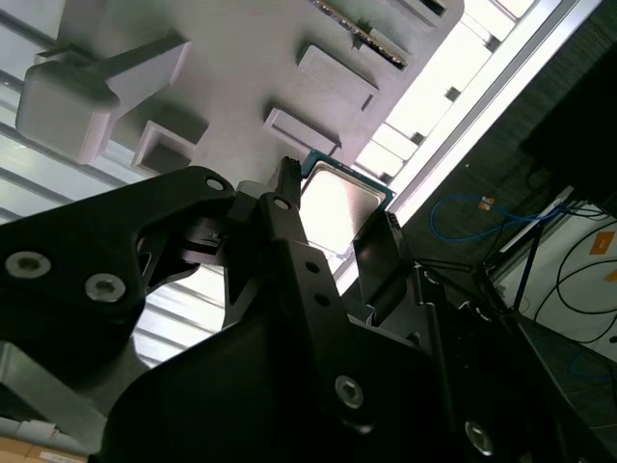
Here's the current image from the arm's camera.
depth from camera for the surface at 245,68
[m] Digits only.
0.260
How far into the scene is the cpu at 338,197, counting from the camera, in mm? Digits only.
145
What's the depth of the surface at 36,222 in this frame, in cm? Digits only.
6.9
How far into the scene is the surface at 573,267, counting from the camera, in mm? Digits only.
1249
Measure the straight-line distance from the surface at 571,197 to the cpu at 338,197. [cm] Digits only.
109.7
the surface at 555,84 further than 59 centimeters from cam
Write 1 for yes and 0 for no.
1
